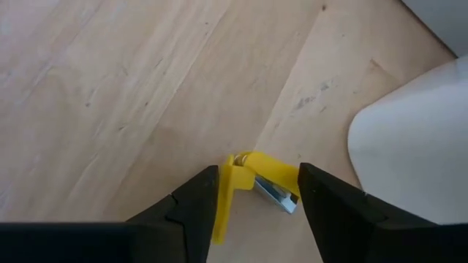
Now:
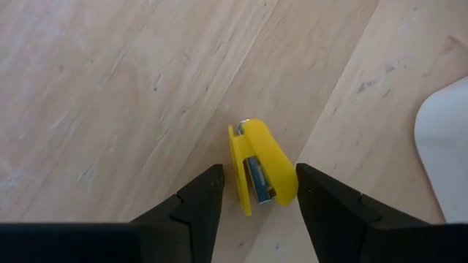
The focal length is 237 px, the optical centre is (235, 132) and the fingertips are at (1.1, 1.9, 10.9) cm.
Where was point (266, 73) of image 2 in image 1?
[209, 89]
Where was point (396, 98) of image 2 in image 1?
[331, 114]
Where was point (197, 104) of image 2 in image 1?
[136, 120]
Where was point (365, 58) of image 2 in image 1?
[303, 76]
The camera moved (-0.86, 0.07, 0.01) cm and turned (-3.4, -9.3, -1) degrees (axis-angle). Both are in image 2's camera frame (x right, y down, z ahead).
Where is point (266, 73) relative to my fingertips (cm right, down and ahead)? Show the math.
Match in image 1: (209, 89)
Lens distortion: small
Corrected for the turn = (209, 89) rotated by (3.4, 9.3, 1) degrees = (248, 74)
Parallax in x = 248 − 266 = -18 px
Pixels from centre = 248 − 235 = 13 px
Depth = (focal length × move right − pixels from centre × move ahead) / parallax = (237 × (-0.86) − 13 × 0.01) / (-18) = (-203.82 − 0.13) / (-18) = -203.95 / (-18) = 11.3 cm
Right of the camera = (x − centre x) × depth / focal length = (266 − 235) × 11.3 / 237 = 1.5 cm
Down from the camera = (y − centre y) × depth / focal length = (73 − 132) × 11.3 / 237 = -2.8 cm
From the fingertips = (right, down, depth) − fingertips = (1.5, -2.8, 11.3) − (1.1, 1.9, 10.9) = (0.4, -4.7, 0.4) cm
Would the fingertips close on that exact spot? no
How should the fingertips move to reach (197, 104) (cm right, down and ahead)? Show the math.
Match in image 1: (136, 120)
Lens distortion: small
Corrected for the turn = (136, 120) rotated by (3.4, 9.3, 1) degrees = (179, 105)
Parallax in x = 179 − 197 = -18 px
Pixels from centre = 179 − 235 = -56 px
Depth = (focal length × move right − pixels from centre × move ahead) / parallax = (237 × (-0.86) − (-56) × 0.01) / (-18) = (-203.82 − (-0.56)) / (-18) = -203.26 / (-18) = 11.3 cm
Right of the camera = (x − centre x) × depth / focal length = (197 − 235) × 11.3 / 237 = -1.8 cm
Down from the camera = (y − centre y) × depth / focal length = (104 − 132) × 11.3 / 237 = -1.3 cm
From the fingertips = (right, down, depth) − fingertips = (-1.8, -1.3, 11.3) − (1.1, 1.9, 10.9) = (-2.9, -3.2, 0.4) cm
Would the fingertips close on that exact spot? no
